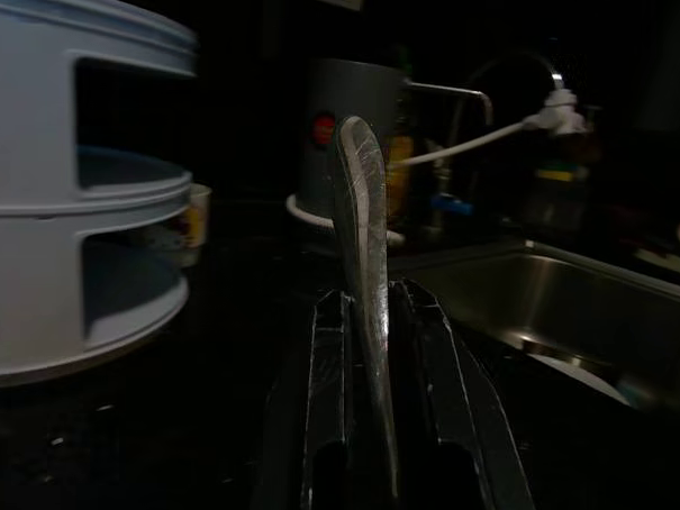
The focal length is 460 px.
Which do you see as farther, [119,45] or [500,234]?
[500,234]

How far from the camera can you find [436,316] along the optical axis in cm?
8.3

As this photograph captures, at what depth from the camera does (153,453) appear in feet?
0.80

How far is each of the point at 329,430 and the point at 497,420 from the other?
25 millimetres

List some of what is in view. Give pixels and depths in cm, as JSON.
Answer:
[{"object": "metal spoon", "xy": [363, 263], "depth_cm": 9.9}]

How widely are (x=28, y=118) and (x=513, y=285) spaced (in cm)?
79.2

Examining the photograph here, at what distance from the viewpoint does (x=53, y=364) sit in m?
0.28

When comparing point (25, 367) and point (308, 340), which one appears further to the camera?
point (25, 367)

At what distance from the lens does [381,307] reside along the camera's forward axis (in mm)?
91

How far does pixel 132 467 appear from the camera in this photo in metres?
0.23

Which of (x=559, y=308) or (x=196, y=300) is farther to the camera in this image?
(x=559, y=308)

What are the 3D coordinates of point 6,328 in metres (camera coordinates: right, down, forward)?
(-0.190, 0.042, 0.261)

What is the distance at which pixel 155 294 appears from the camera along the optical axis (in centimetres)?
37.9

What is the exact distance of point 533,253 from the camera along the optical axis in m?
0.88

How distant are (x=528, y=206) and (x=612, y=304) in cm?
29.1

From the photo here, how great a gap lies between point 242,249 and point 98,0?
13.66 inches

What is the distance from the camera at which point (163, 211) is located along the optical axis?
1.068 ft

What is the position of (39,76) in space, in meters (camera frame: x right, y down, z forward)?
(-0.154, -0.091, 0.233)
